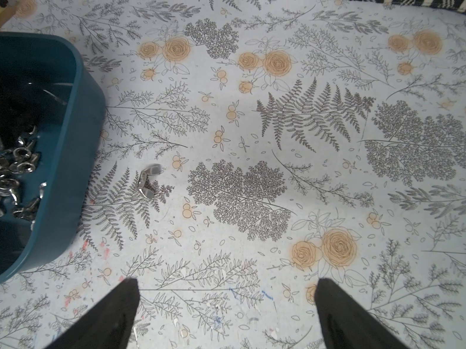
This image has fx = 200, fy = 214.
the flower-printed table cover at column 321, row 119 lateral side relative to the gripper: Right.
end effector advance needed to reach the flower-printed table cover at column 321, row 119: 202mm.
Image-frame vertical shift to point the fingers at the flower-printed table cover at column 321, row 119: Up.
